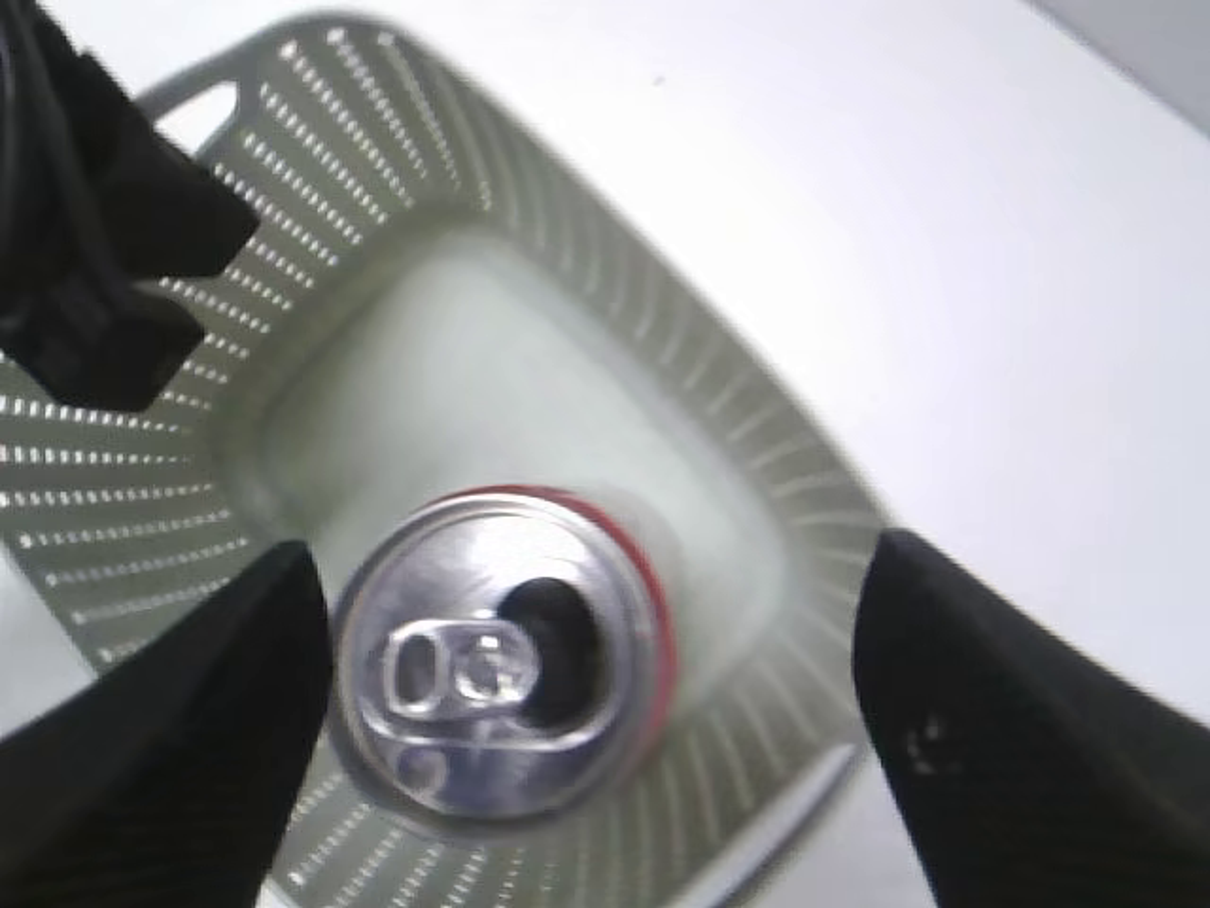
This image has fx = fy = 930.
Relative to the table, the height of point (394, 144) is 0.043 metres.
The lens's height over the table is 0.353 metres.
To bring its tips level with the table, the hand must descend 0.230 metres.
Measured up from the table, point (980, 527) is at 0.000 metres.
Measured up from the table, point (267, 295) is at 0.029 metres.
